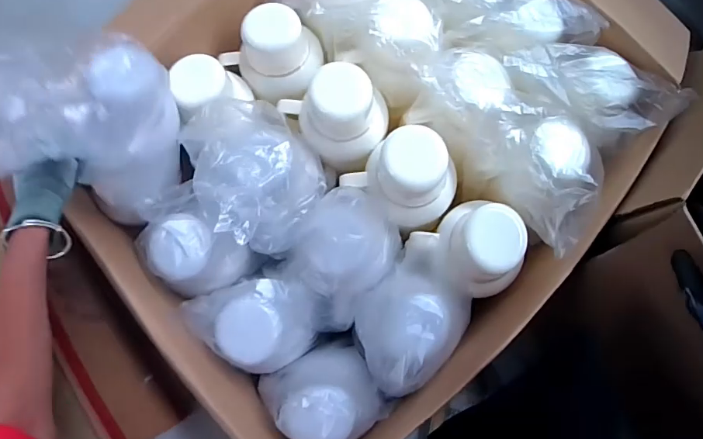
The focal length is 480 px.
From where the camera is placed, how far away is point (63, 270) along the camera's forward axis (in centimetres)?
61.7

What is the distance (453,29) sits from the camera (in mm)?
560

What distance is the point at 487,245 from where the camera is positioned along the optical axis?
510 mm

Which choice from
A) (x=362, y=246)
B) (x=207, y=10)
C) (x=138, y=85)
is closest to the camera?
(x=138, y=85)

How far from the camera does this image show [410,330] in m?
0.469

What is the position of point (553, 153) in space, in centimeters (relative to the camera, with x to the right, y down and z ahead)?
(23.1, -6.9, 49.8)

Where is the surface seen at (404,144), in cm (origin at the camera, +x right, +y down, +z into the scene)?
(6.0, -8.2, 52.4)

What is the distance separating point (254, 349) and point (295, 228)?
145 millimetres

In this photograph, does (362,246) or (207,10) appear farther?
(207,10)

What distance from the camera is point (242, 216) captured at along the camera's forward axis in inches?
19.40

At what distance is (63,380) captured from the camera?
0.474 m

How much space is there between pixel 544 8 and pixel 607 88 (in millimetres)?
129

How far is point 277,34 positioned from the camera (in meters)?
0.561

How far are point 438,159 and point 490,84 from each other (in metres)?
0.112

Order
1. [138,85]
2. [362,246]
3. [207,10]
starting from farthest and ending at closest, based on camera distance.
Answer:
[207,10] → [362,246] → [138,85]

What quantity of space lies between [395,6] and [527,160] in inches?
9.49

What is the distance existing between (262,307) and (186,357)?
0.369ft

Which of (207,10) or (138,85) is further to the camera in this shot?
(207,10)

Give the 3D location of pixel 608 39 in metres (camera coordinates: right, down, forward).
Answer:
(0.355, -0.224, 0.531)

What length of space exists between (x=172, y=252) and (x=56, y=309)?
0.202 meters

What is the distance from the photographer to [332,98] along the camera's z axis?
54.4 centimetres

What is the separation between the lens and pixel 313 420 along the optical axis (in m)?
0.459
